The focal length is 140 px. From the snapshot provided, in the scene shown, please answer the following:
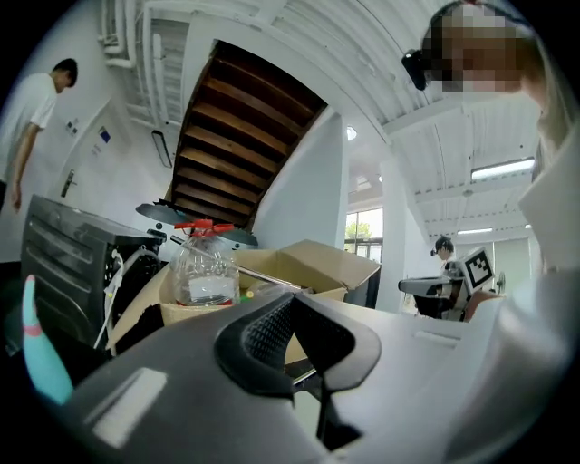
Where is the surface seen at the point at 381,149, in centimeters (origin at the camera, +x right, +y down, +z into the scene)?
(109.4, -99.0, 134.1)

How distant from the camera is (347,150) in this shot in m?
1.033

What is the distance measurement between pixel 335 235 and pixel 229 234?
91.8 cm

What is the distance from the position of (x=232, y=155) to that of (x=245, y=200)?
71.2cm

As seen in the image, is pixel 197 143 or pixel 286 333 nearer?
pixel 286 333

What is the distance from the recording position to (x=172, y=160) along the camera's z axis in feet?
7.449

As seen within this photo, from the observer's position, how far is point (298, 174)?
1488mm

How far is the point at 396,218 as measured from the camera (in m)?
1.242

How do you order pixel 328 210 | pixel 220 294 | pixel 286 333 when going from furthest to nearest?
pixel 328 210 → pixel 220 294 → pixel 286 333

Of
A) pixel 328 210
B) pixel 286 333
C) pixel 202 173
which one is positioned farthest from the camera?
pixel 202 173

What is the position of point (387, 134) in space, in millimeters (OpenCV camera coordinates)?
(1109, -1105, 1187)

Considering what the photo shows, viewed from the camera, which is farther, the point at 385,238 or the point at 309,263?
the point at 385,238

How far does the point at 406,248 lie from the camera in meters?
1.114

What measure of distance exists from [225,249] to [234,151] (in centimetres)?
138.5

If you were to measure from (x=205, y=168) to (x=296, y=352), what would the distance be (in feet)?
6.433

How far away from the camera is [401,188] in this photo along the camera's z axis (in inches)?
49.20

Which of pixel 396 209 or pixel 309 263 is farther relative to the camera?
pixel 396 209

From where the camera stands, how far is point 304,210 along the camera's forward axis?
1206 millimetres

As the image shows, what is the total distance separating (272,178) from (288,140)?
0.511 m

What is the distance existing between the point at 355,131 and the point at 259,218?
1773 millimetres

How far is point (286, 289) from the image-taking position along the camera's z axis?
52.2 cm

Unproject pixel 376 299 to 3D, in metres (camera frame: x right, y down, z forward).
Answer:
(0.880, 0.713, 1.186)

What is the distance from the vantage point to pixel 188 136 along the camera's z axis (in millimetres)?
1097
